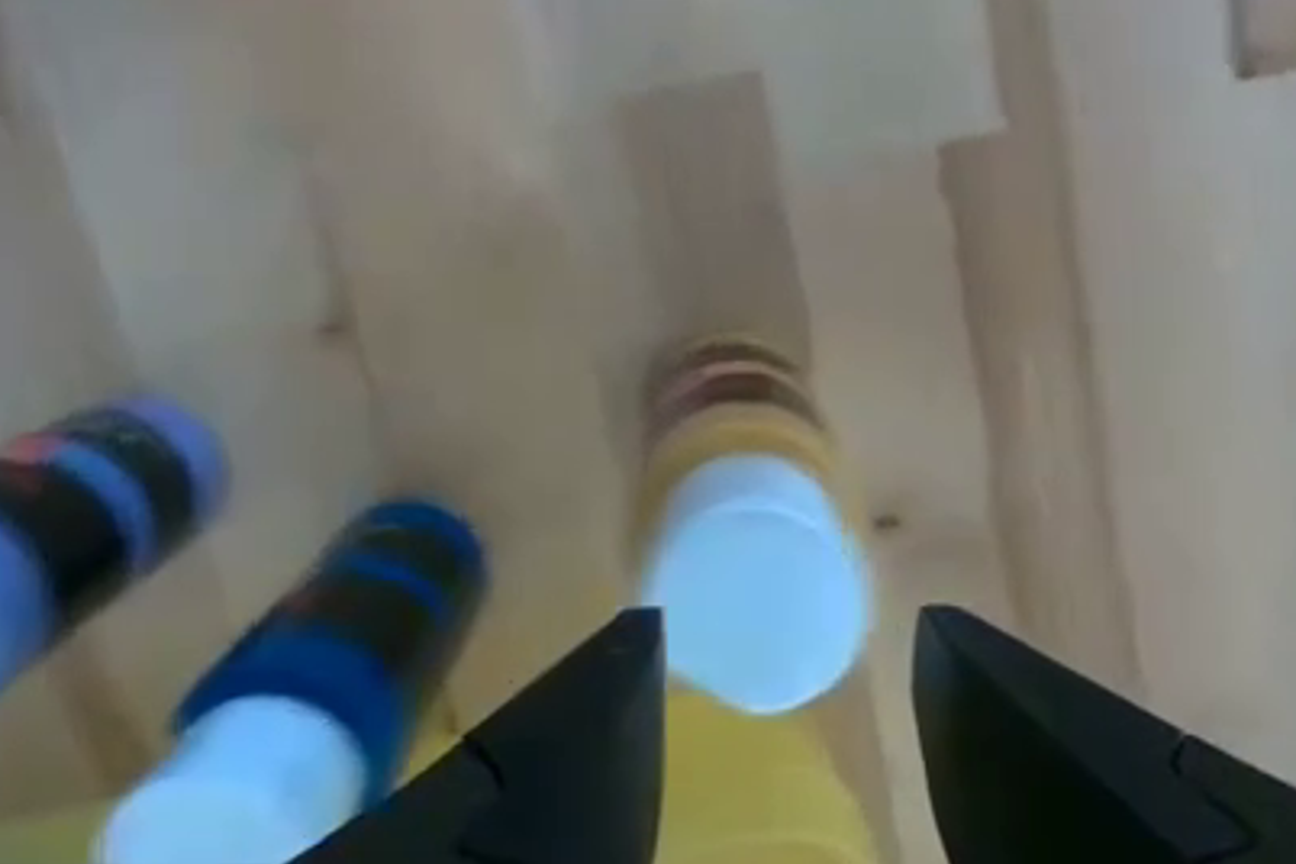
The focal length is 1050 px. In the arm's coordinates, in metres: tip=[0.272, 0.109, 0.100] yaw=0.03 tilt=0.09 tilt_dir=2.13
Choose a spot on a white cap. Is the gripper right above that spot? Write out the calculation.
White cap: at (752, 581)
Where the gripper would land: (810, 616)
Gap right in the picture ≈ -0.007 m
Gap up in the picture ≈ 0.004 m
Picture right, in the arm's axes = (cos(yaw), sin(yaw)) = (cos(0.03), sin(0.03)) = (1.000, 0.030)
Picture up, in the arm's axes = (-sin(yaw), cos(yaw)) = (-0.030, 1.000)
Move = gap right × picture right + gap up × picture up = -0.007 × (1.000, 0.030) + 0.004 × (-0.030, 1.000) = (-0.007, 0.004) m
New position = tip + move = (0.272, 0.109) + (-0.007, 0.004) = (0.265, 0.113) m
Distance to move = √((-0.007)² + 0.004²) = 0.008 m
Lined up (within 0.02 m)? 0.008 < 0.02, so yes
